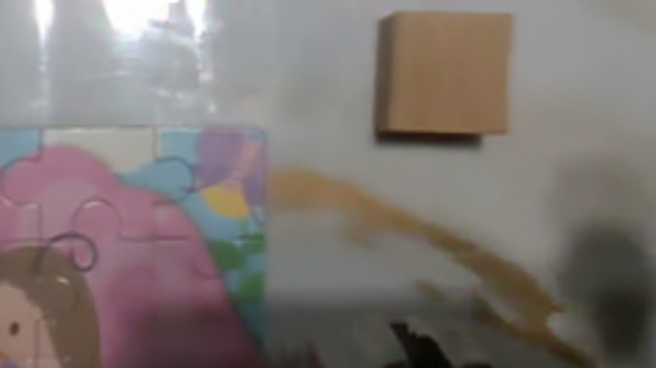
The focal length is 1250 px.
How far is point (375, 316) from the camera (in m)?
0.34
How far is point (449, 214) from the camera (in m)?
0.34
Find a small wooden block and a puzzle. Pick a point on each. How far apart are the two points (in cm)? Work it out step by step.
Small wooden block: at (444, 51), depth: about 30.7 cm
Puzzle: at (42, 258), depth: about 33.3 cm
Gap across the image: about 11.5 cm
Depth gap = 33.3 - 30.7 = 2.6 cm
Distance = sqrt(gap across the image^2 + depth gap^2) = sqrt(11.5^2 + 2.6^2) = 11.8 cm
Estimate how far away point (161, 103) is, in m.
0.34
